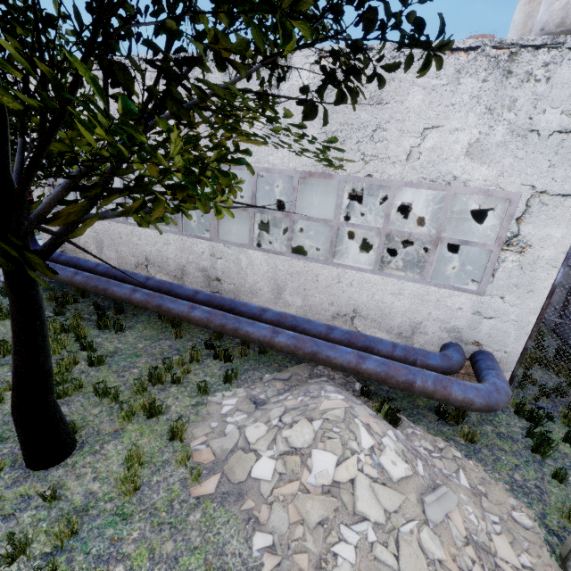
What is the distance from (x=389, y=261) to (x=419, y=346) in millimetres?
10523

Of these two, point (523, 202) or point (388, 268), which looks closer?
point (523, 202)

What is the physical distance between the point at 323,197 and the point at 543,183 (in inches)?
487

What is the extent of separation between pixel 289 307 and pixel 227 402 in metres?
3.68

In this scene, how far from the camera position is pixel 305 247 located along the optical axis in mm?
9680

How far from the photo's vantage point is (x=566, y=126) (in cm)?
572

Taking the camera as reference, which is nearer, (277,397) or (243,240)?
(277,397)

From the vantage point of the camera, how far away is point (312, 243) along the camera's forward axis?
9539 mm

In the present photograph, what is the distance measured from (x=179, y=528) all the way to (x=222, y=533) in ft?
2.09

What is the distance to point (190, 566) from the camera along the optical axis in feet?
12.5

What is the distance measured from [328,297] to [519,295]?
184 inches

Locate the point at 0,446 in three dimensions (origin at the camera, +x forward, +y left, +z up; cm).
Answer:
(509, 509, -287)

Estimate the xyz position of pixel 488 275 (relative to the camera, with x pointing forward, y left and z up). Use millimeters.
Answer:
(7004, -4979, 252)

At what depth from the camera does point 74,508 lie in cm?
432

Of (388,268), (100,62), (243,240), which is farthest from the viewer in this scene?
(388,268)

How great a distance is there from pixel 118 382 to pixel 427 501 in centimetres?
679

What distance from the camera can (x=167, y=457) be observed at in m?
5.22

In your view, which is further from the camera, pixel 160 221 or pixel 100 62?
pixel 160 221

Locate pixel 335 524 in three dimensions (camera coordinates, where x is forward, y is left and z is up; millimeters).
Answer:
(4016, -709, -3357)

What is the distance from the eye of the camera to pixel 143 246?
10.9 metres

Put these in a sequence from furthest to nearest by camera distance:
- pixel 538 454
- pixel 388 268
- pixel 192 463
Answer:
pixel 388 268 → pixel 538 454 → pixel 192 463

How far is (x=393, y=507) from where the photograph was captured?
4316 mm

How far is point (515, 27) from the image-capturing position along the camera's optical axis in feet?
60.5
